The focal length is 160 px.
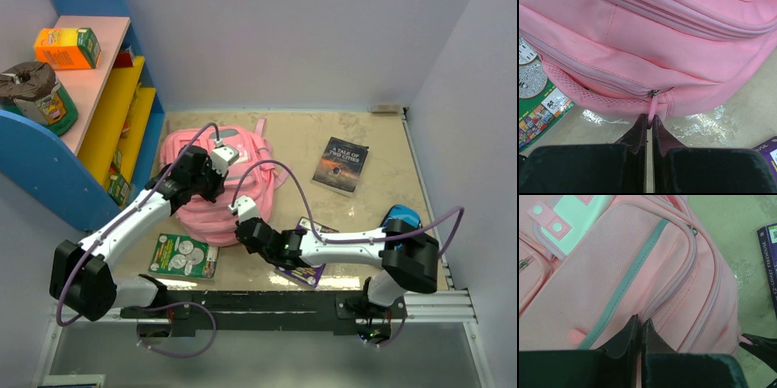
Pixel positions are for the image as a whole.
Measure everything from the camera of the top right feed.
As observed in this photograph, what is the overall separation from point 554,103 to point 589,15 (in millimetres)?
138

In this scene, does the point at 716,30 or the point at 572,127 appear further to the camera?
the point at 572,127

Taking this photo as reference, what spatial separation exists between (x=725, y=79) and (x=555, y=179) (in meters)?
0.135

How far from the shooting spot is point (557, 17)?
0.113m

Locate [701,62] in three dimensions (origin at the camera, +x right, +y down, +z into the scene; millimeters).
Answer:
(40, -29, 124)

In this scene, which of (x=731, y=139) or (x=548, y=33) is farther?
(x=731, y=139)

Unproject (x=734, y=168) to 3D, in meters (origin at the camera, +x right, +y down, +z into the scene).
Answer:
(0.016, 0.014, 0.031)

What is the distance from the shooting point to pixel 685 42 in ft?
0.391

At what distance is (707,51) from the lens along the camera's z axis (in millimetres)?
122

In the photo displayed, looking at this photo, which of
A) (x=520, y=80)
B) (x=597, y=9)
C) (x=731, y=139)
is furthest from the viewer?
(x=731, y=139)

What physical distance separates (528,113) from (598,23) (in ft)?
0.525

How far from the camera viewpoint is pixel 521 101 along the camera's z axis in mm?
197

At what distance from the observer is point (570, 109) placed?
0.210 meters

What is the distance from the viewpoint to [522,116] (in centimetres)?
19.5

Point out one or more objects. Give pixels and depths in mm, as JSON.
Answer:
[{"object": "closed zip", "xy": [595, 78], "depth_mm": 126}]

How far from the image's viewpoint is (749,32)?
120mm

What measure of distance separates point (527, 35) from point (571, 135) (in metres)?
0.144

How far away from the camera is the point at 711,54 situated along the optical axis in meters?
0.123
